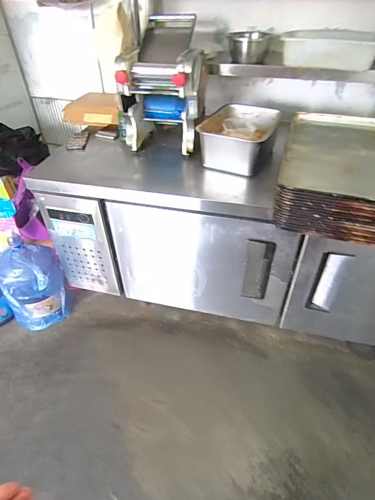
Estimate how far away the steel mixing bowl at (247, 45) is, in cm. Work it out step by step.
Edges: (228, 40), (271, 40)
Real span ≈ 17.8 cm
Apparent span = 271 − 228 = 43 px
Focal length ≈ 320 px
Distance = focal length × real span ÷ apparent span = 320 × 17.8 ÷ 43 = 132.5 cm
